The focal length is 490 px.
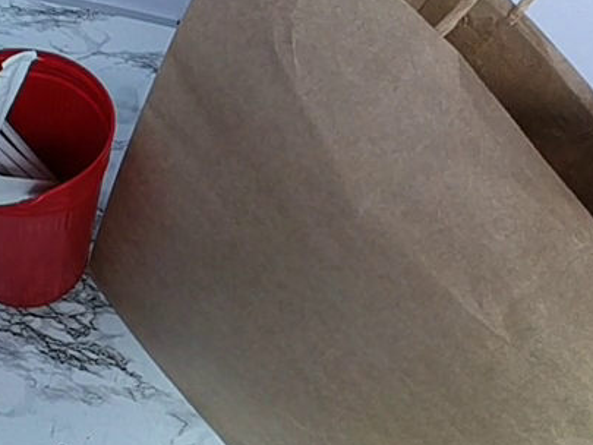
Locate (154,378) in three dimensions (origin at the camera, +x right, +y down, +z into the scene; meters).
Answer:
(-0.107, 0.116, 0.347)

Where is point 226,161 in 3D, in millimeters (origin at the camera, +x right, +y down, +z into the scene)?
(-30, -26, 211)

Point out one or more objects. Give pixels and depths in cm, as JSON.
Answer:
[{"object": "glossy red cup", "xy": [31, 215], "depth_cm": 23.1}]

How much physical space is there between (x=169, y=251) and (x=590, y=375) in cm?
21.7

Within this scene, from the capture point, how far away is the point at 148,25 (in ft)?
1.770

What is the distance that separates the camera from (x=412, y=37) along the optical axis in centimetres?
14.0

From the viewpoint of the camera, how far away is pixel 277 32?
0.548ft

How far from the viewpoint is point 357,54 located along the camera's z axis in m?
0.152

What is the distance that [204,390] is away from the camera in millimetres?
321

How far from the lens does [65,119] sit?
0.982 ft

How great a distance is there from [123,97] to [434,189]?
40.2 centimetres

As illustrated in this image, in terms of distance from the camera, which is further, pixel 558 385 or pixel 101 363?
pixel 101 363

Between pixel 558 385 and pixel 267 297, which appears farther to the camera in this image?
pixel 267 297

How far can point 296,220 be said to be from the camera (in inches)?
7.77

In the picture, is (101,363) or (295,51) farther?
(101,363)

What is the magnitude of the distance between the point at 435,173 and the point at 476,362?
2.89 inches

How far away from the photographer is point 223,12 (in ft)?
0.590

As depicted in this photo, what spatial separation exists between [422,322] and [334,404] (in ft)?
0.275
